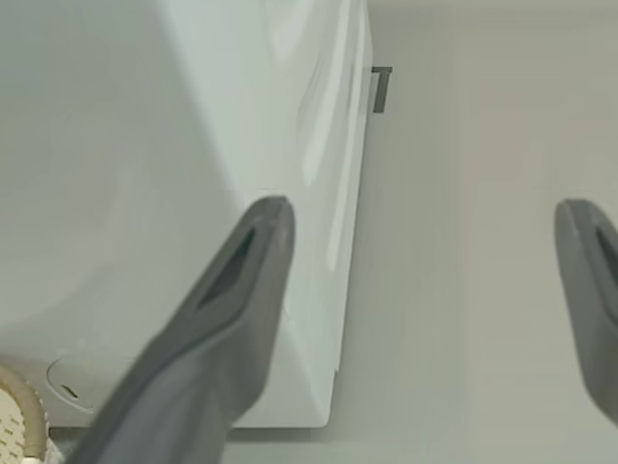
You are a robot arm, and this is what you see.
Question: Measure the surface at (374, 55) to the surface at (71, 382), straight line.
(A) 73 cm
(B) 111 cm
(C) 48 cm
(D) 32 cm
Answer: C

Question: Length of the straight line joining the surface at (610, 148) and the surface at (164, 86)?
(A) 88 cm
(B) 15 cm
(C) 49 cm
(D) 28 cm
Answer: C

Question: Which is further off, the surface at (374, 55) or the surface at (164, 86)?
(A) the surface at (164, 86)
(B) the surface at (374, 55)
Answer: B

Question: Give the depth of the surface at (407, 18) relative to the camera.
(A) 79 cm
(B) 138 cm
(C) 422 cm
(D) 241 cm
Answer: A

Question: Is the surface at (71, 382) in excess of 20 cm from the lens?
(A) Yes
(B) No
Answer: A

